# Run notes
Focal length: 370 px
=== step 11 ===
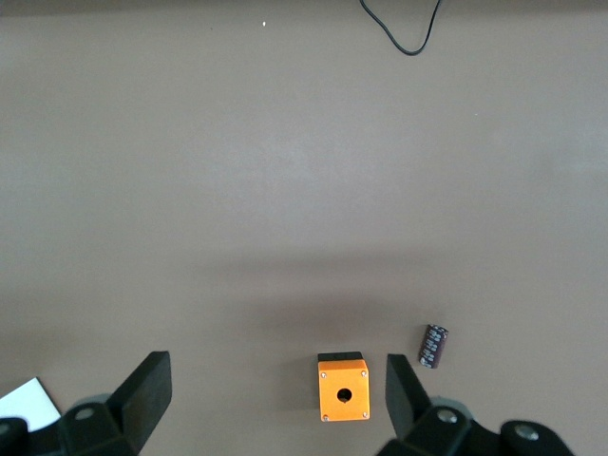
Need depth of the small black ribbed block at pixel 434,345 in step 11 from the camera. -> 57.1 cm
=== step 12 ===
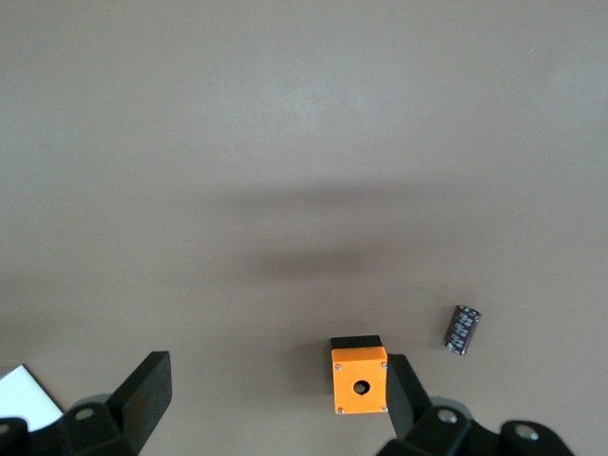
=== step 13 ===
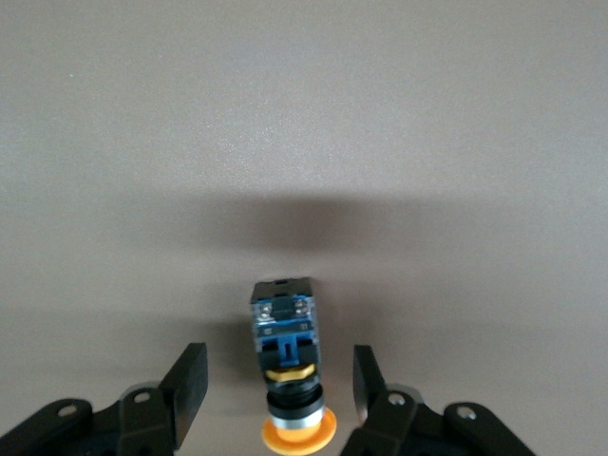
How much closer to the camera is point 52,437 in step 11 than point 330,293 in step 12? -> 41.1 cm
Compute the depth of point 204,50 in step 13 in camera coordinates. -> 18.5 cm
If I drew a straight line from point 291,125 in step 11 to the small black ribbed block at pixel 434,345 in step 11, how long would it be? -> 40.7 cm
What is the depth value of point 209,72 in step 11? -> 55.7 cm
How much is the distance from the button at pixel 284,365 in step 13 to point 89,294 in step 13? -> 11.5 cm
